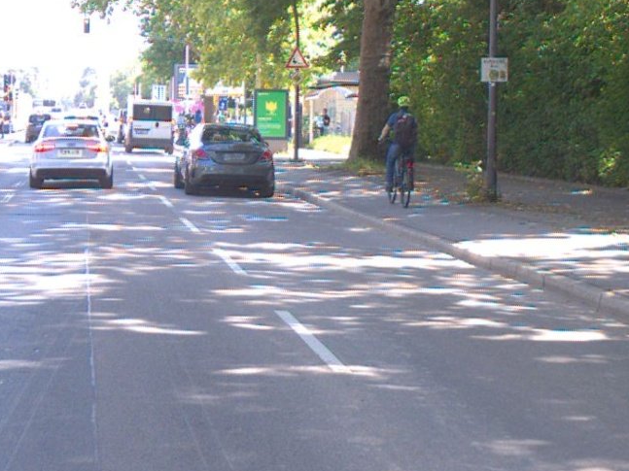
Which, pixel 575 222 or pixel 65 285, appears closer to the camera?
pixel 65 285

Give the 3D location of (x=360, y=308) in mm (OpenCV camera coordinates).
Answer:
(378, 583, 13538)

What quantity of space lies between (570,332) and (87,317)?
12.3 feet

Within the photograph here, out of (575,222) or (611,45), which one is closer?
(575,222)

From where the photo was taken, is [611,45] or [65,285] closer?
[65,285]

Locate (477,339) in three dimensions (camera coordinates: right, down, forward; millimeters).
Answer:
(1174, 719, 11812)

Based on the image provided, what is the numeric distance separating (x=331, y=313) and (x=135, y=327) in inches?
87.3

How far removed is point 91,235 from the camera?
66.9 feet

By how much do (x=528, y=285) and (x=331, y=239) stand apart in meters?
5.49

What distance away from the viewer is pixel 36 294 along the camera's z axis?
13427 millimetres

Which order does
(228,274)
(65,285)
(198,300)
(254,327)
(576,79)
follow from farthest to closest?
(576,79), (228,274), (65,285), (198,300), (254,327)

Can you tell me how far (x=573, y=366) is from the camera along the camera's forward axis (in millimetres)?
10676

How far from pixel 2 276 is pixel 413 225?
30.8 ft

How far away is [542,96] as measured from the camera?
3458 cm

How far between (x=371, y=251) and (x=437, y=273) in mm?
2541

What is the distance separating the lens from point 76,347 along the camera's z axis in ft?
34.1

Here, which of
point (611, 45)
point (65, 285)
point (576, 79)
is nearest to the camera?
point (65, 285)

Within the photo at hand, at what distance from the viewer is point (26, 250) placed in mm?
18119

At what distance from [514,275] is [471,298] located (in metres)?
2.62

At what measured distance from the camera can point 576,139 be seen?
111 feet

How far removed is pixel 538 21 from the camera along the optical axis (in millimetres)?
37667

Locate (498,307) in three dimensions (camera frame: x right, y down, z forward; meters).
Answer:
(1.58, 0.59, 14.12)

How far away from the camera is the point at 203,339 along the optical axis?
36.4ft
